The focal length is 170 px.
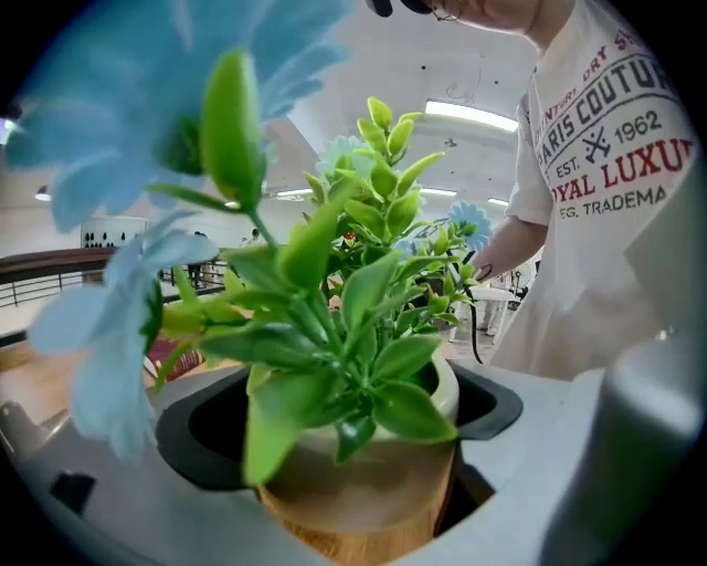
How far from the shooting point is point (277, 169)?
3433 millimetres

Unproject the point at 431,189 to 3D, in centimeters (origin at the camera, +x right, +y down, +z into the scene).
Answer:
(218.7, -256.2, 391.3)

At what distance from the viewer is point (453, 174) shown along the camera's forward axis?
3.204 metres

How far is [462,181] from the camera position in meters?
3.392

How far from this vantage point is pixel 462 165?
9.085ft

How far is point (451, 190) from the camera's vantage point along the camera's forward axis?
3.929 m

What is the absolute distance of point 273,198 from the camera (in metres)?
4.401

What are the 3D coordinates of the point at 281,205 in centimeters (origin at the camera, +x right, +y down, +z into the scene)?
(-205.2, -234.4, 447.3)

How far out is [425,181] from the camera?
3805 millimetres

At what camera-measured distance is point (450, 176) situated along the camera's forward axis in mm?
3320

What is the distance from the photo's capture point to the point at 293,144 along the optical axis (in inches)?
50.99
